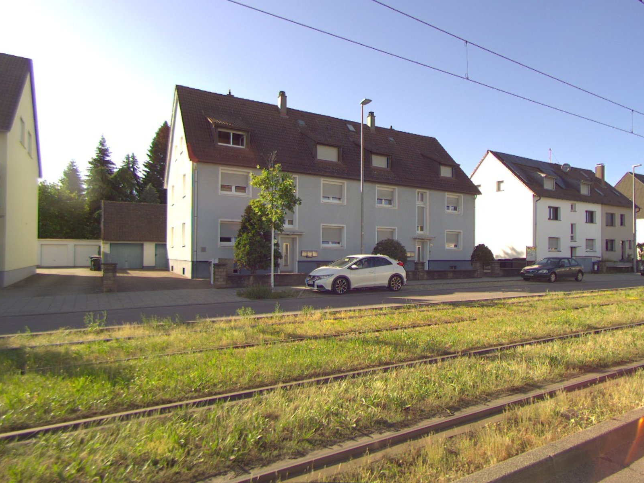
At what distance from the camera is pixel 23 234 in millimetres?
23124

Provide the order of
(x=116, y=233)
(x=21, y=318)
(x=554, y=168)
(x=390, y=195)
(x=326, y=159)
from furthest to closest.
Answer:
(x=554, y=168)
(x=116, y=233)
(x=390, y=195)
(x=326, y=159)
(x=21, y=318)

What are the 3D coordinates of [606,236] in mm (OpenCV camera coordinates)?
(31277, -519, 42613)

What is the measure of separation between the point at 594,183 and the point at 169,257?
149 feet

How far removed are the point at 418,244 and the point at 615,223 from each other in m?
28.5

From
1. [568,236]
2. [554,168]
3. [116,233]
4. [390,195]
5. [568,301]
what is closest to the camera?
[568,301]

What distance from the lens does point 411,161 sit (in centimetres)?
3115

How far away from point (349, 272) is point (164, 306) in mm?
6723

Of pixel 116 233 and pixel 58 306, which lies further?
pixel 116 233

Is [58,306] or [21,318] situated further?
[58,306]

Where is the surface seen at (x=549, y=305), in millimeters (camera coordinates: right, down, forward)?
(6042, 1629, 10339)

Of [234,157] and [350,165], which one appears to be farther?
[350,165]

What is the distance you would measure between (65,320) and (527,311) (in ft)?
33.7

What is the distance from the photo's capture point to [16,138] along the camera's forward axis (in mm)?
20825

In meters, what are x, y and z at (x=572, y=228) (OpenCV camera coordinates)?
(25.17, -1.28, 39.13)

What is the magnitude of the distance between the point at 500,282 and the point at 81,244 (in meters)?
40.4

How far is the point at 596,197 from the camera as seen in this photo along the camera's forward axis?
41051mm

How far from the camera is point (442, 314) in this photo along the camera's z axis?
857 centimetres

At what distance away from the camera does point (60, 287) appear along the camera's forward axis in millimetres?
16066

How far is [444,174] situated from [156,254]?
24.4m

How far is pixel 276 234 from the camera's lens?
78.5 feet

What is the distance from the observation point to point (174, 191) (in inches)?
1033

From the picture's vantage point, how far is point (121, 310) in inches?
411
